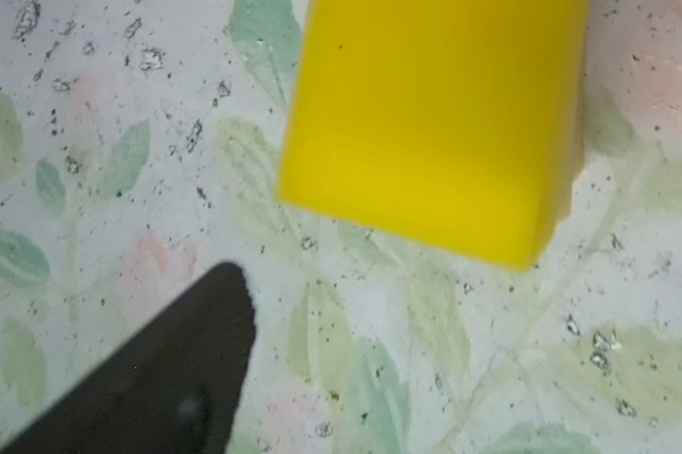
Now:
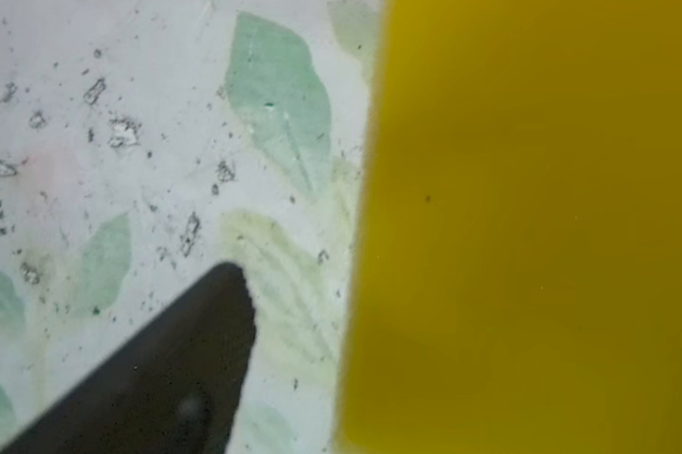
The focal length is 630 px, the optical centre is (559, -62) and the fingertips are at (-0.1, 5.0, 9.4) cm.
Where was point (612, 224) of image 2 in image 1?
[441, 63]
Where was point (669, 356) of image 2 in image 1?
[467, 138]
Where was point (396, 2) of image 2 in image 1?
out of view
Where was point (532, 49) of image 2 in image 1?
out of view
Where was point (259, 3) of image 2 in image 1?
out of view
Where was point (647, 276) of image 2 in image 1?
[459, 92]
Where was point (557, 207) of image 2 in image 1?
[412, 52]
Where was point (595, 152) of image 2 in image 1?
[435, 22]
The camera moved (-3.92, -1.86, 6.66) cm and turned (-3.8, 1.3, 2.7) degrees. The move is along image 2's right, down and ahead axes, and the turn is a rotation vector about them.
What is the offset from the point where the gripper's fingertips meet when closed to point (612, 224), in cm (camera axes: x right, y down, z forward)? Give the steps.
Same point in image 1: (441, 63)
Lens distortion: small
Without the rotation = (441, 63) rotated by (3.8, -1.3, -2.7) degrees = (433, 26)
Shift in y = 26 - 224 = -198 px
Pixels from centre = 26 - (-62) = 88 px
Depth = (focal length · move down - pixels from centre · move ahead) / shift = (630 · (-1.86) - 88 · 6.66) / (-198) = (-1171.8 - 586.08) / (-198) = -1757.88 / (-198) = 8.9 cm
Right of the camera ≈ 0.8 cm
Down from the camera ≈ 3.8 cm
Offset = (right, down, depth) - fingertips = (0.8, 3.8, 8.9) - (-0.1, 5.0, 9.4) = (0.9, -1.2, -0.5) cm
Between the fingers? maybe
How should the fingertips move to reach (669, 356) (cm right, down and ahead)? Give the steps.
Same point in image 1: (467, 138)
Lens distortion: small
Without the rotation = (467, 138) rotated by (3.8, -1.3, -2.7) degrees = (463, 98)
Shift in y = 98 - 356 = -258 px
Pixels from centre = 98 - (-62) = 160 px
Depth = (focal length · move down - pixels from centre · move ahead) / shift = (630 · (-1.86) - 160 · 6.66) / (-258) = (-1171.8 - 1065.6) / (-258) = -2237.4 / (-258) = 8.7 cm
Right of the camera ≈ 1.5 cm
Down from the camera ≈ 5.4 cm
Offset = (right, down, depth) - fingertips = (1.5, 5.4, 8.7) - (-0.1, 5.0, 9.4) = (1.6, 0.4, -0.7) cm
Between the fingers? yes
